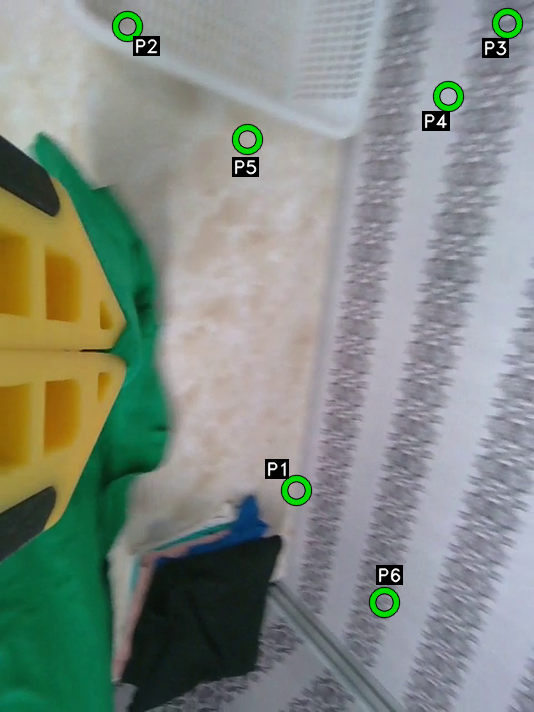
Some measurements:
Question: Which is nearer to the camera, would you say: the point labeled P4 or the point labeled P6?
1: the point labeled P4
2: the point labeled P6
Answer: 1

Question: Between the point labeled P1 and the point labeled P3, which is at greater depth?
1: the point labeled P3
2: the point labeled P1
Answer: 2

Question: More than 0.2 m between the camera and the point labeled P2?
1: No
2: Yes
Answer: 2

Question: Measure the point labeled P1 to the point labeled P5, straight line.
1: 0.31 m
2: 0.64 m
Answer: 2

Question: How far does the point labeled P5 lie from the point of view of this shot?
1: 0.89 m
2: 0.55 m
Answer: 2

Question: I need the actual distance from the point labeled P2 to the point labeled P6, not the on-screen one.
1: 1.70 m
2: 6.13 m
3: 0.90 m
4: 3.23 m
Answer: 3

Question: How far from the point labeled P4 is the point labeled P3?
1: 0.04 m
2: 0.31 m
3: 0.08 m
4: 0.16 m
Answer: 3

